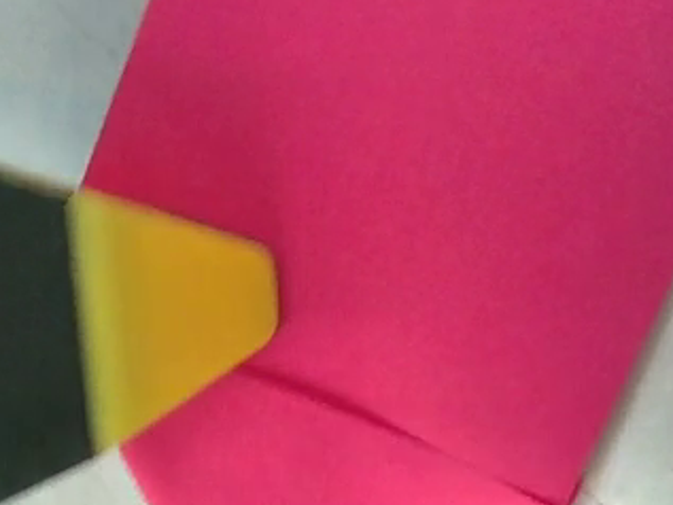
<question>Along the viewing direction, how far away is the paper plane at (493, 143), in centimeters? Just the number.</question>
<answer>14.7</answer>
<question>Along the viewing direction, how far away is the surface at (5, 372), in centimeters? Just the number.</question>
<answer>10.6</answer>
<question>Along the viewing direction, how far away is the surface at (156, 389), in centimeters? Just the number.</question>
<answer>11.5</answer>
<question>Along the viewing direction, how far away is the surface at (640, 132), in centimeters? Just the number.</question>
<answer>13.5</answer>
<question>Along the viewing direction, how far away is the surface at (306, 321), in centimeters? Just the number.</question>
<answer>15.6</answer>
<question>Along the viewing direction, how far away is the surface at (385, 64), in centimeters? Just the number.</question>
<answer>15.6</answer>
